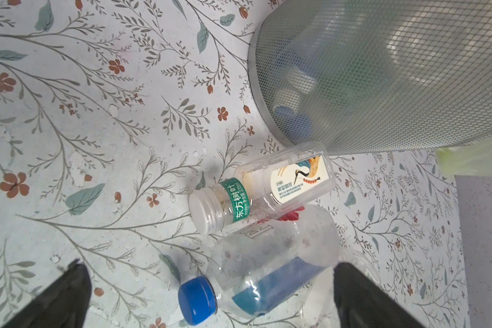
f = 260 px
The way the white-capped bottle at pixel column 279, row 181 must go, vertically in the frame, to land at the blue-capped bottle at pixel column 269, row 258 is down.
In image coordinates, the white-capped bottle at pixel column 279, row 181 lies on the following side of the gripper: right.
To avoid the blue-capped bottle at pixel column 269, row 258, the gripper should sidestep left.
